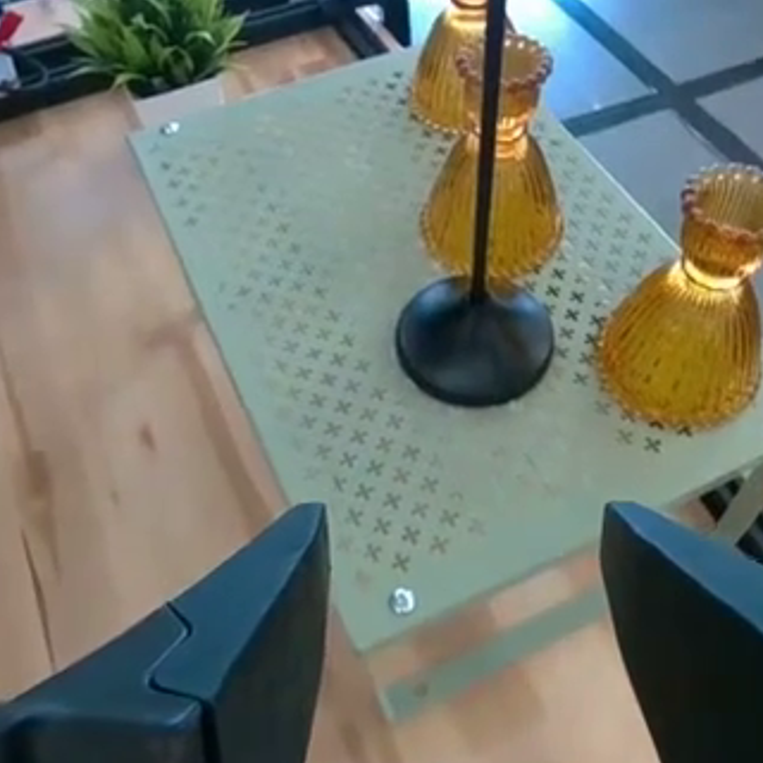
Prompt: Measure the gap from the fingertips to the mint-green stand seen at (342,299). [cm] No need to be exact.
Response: About 26 centimetres.

